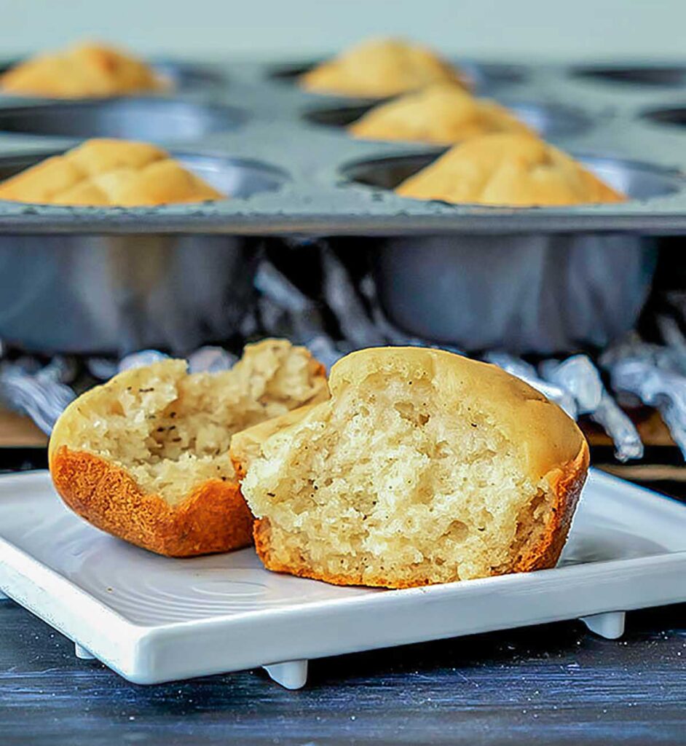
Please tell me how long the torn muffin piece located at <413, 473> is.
0.057 meters
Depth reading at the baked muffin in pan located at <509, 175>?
0.567 meters
